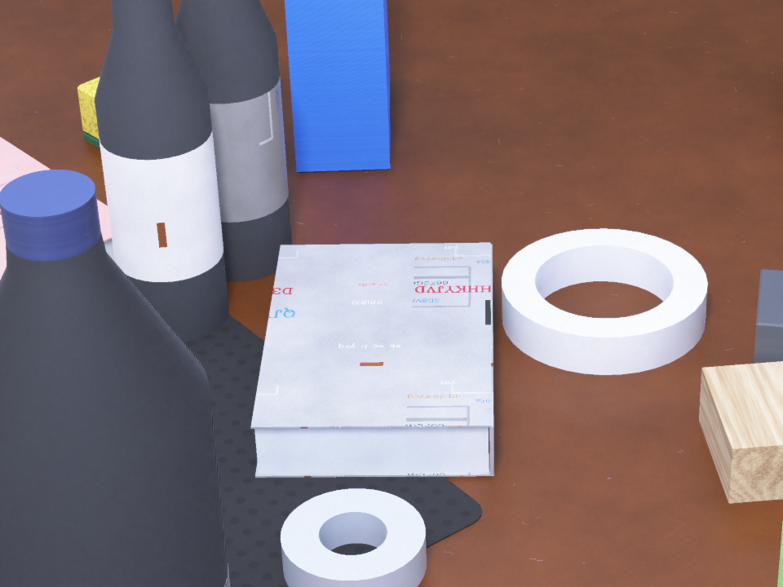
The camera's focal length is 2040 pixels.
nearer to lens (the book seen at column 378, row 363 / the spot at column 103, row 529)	the spot at column 103, row 529
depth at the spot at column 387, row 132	1.27 m
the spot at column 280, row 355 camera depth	1.05 m
